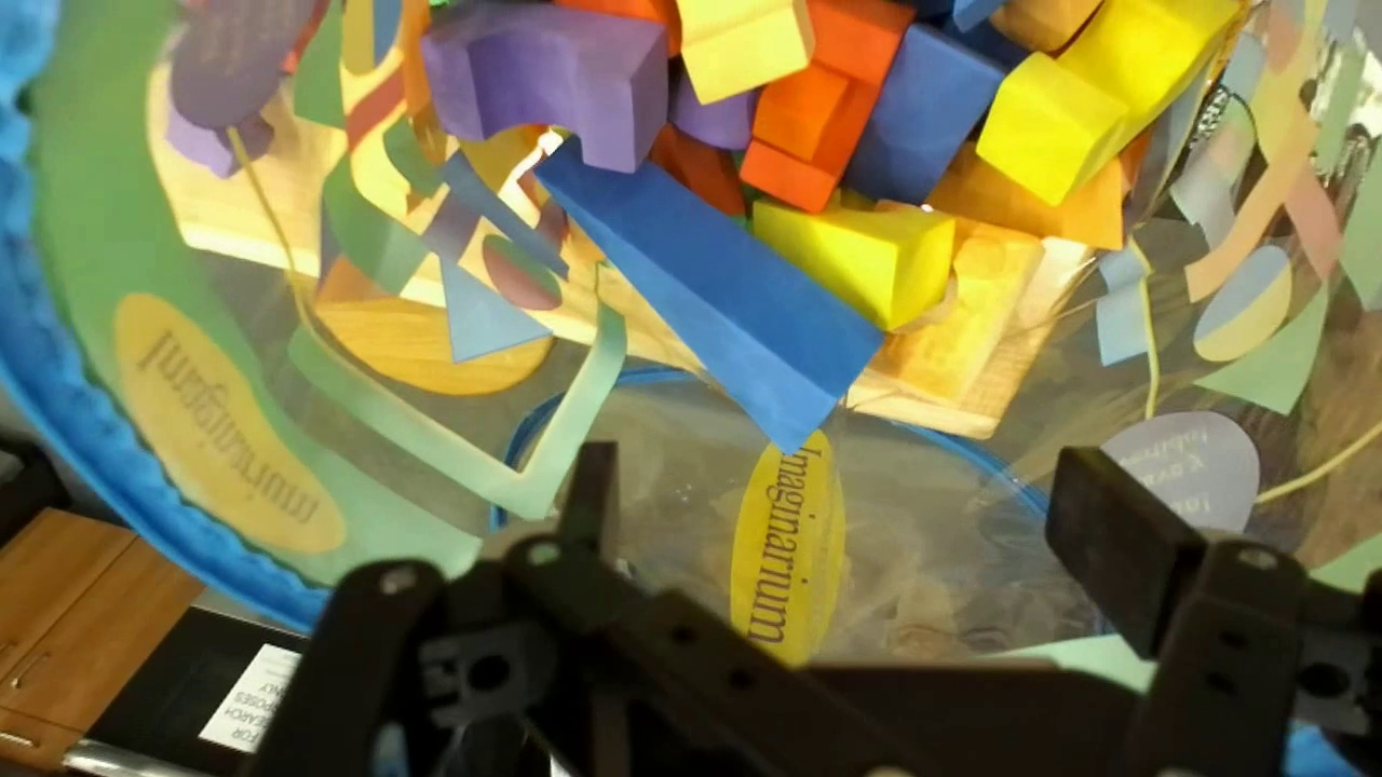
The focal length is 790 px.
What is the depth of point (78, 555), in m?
2.145
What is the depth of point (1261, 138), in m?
0.261
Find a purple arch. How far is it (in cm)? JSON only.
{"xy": [551, 67], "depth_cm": 26.5}
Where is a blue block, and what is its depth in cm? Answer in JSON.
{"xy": [708, 294], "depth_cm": 29.8}
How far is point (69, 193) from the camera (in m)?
0.145
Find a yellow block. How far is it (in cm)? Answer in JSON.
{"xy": [858, 254], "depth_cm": 29.6}
